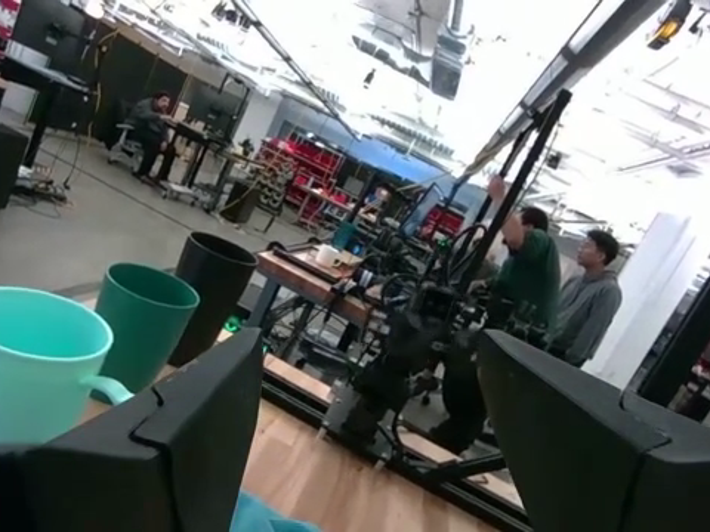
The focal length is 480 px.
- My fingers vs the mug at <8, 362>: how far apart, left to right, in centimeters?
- 18 cm left
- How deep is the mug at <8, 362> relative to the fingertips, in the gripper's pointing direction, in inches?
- 5 in
